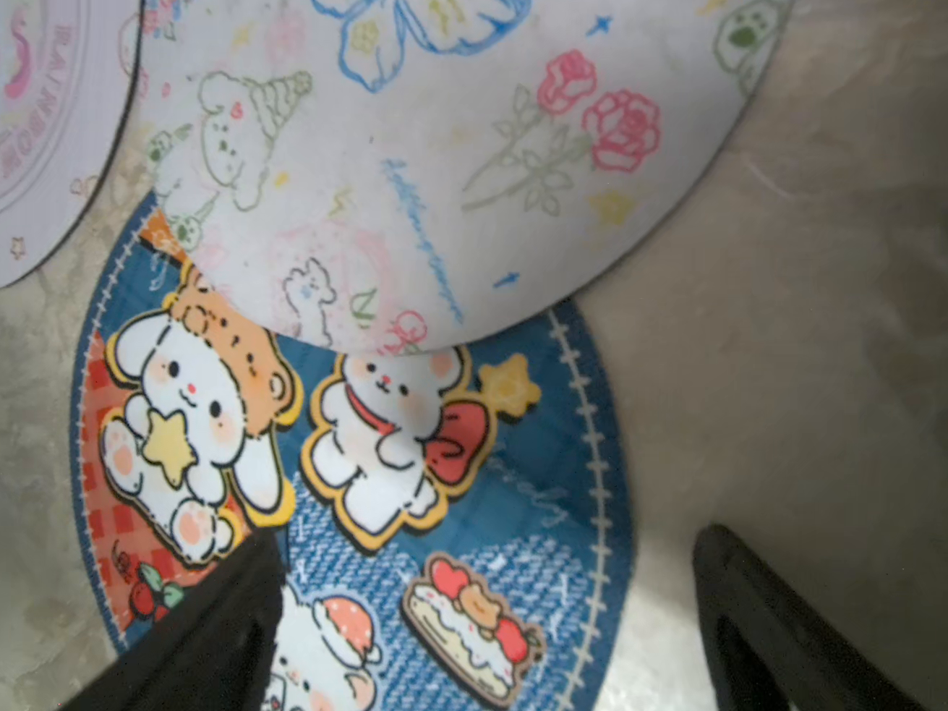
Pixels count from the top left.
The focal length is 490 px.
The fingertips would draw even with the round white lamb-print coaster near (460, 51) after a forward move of 67mm.
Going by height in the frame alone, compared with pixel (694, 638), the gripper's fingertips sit higher.
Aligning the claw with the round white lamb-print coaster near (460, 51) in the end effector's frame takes 8mm left and 82mm up.
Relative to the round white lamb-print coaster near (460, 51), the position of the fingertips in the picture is lower.
